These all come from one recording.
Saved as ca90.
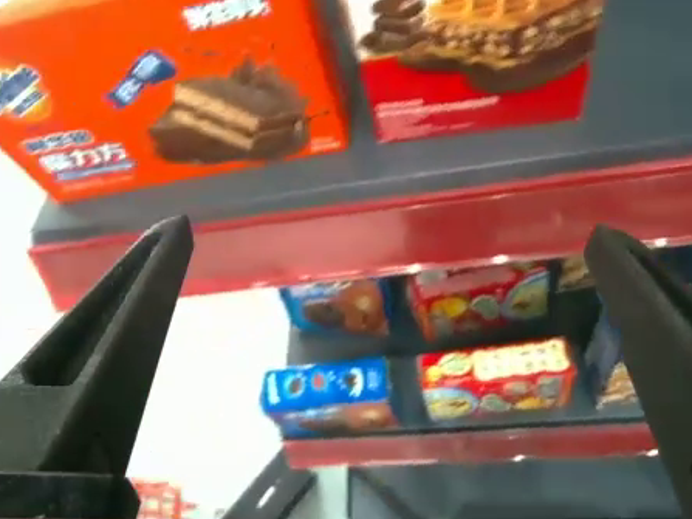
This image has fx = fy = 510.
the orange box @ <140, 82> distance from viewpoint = 21.2 cm
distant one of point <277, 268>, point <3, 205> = Point <3, 205>
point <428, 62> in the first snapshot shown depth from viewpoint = 20.6 cm
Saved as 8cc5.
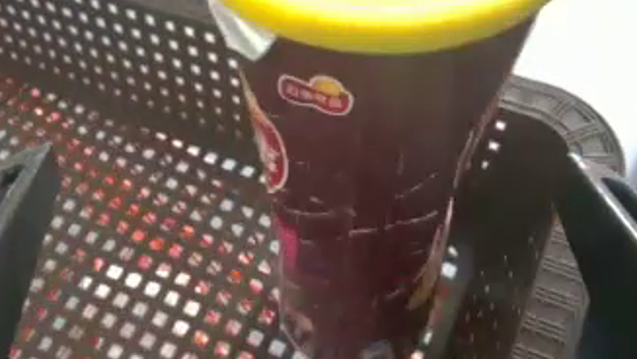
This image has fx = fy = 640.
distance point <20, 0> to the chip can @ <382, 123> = 26.1 cm
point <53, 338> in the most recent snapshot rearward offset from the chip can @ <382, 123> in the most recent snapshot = 16.6 cm
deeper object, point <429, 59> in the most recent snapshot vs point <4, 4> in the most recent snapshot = Point <4, 4> in the most recent snapshot
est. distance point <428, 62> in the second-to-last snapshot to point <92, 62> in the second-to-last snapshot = 13.4 cm
